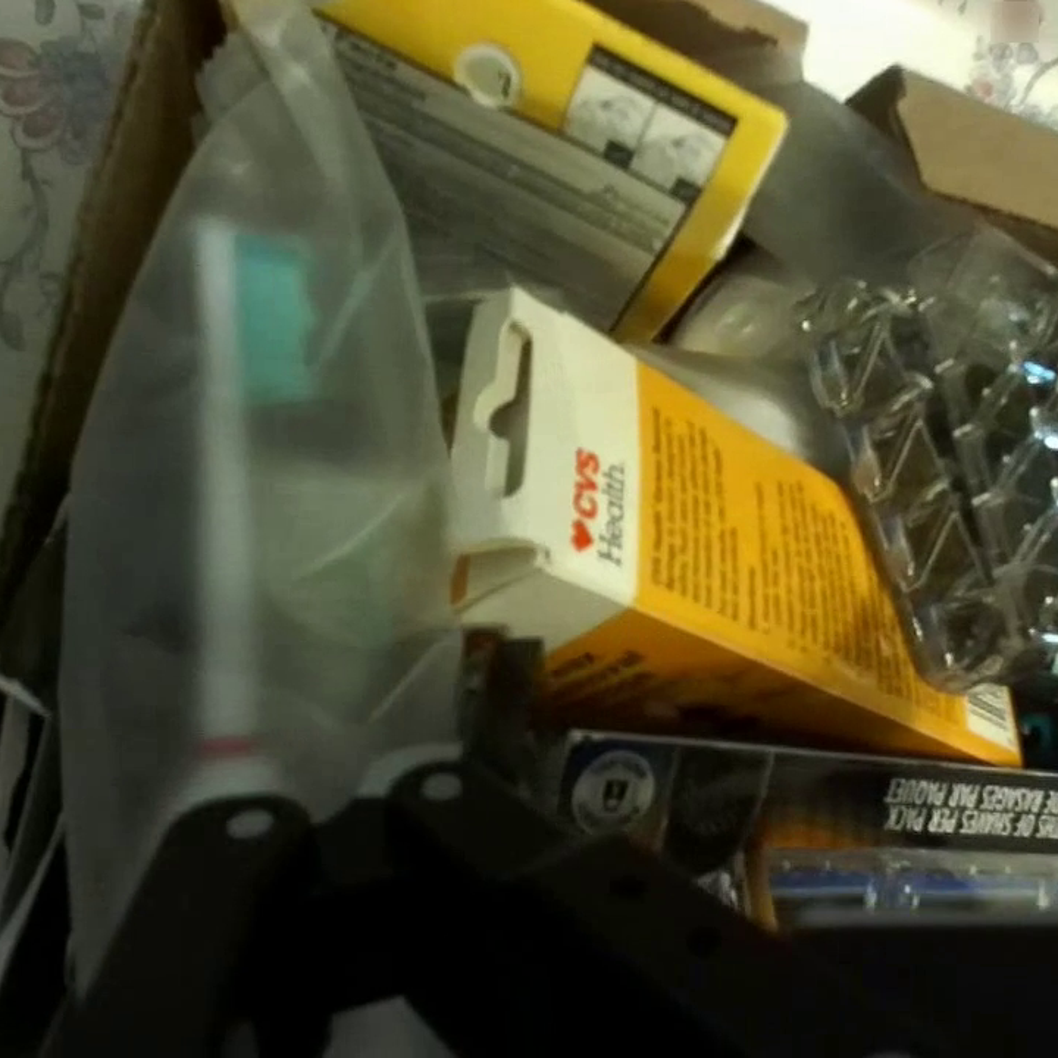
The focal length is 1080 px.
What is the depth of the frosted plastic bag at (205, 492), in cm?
13.0
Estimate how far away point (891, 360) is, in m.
0.21
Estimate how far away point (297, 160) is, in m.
0.14
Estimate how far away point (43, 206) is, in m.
0.23
